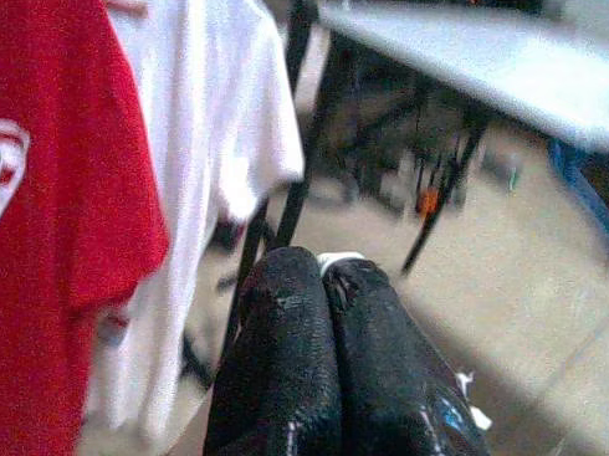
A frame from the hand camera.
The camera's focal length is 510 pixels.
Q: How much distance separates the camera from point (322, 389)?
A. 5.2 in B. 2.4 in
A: B
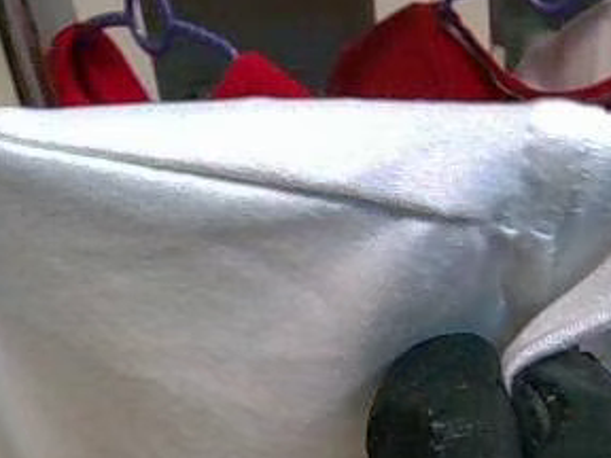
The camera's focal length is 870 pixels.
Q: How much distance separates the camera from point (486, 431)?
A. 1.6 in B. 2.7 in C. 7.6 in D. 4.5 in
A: B
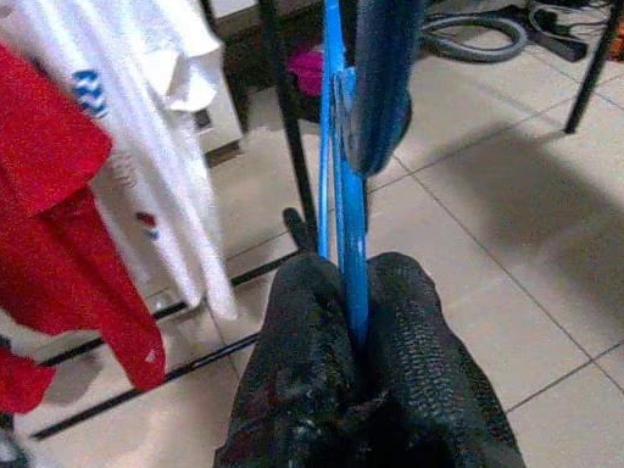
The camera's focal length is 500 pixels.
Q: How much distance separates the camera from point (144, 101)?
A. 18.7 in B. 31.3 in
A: A
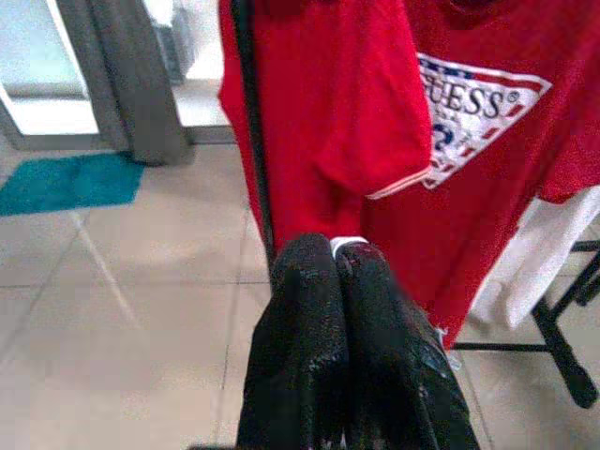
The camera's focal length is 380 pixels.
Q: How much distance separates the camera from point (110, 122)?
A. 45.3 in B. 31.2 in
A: A
